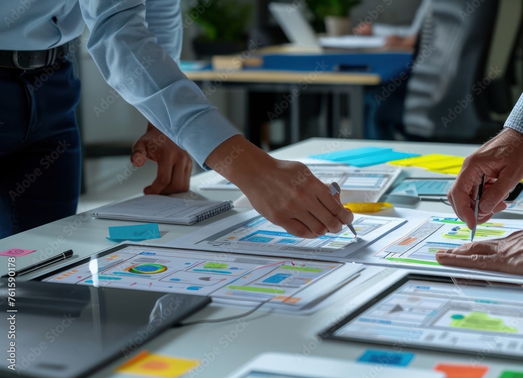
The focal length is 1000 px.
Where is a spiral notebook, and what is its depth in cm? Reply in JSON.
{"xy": [162, 209], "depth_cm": 153.6}
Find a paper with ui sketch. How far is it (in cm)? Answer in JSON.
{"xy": [214, 276], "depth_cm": 121.2}
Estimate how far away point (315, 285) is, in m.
1.179
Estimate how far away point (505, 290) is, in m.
1.155
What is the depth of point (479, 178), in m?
1.415
